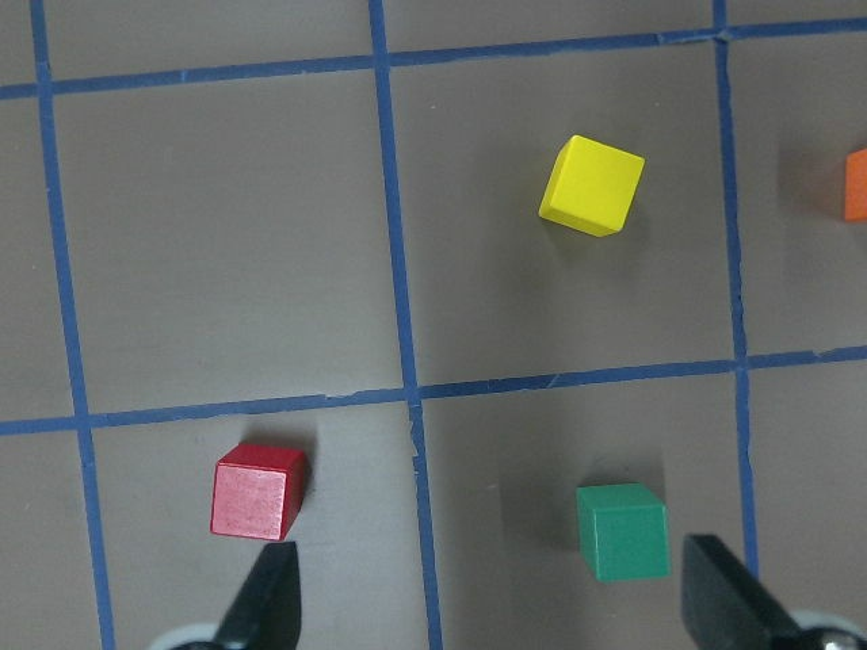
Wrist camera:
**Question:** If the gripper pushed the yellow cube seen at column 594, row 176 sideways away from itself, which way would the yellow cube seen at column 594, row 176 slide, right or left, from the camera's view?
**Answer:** Right

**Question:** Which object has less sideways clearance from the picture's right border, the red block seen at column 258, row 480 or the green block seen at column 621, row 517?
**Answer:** The green block

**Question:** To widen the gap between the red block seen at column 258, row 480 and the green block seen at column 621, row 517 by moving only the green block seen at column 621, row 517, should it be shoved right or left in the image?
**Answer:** Right

